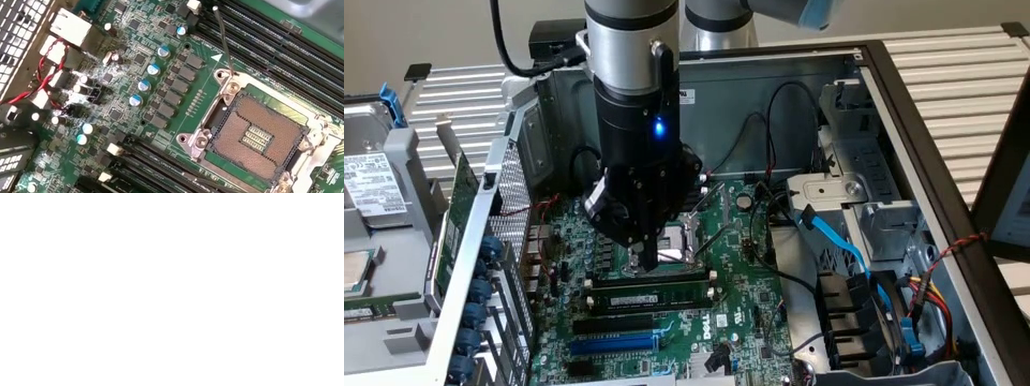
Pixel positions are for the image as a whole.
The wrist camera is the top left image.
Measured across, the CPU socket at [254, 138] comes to 3 inches.
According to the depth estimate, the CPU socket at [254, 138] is 8 inches from the camera.
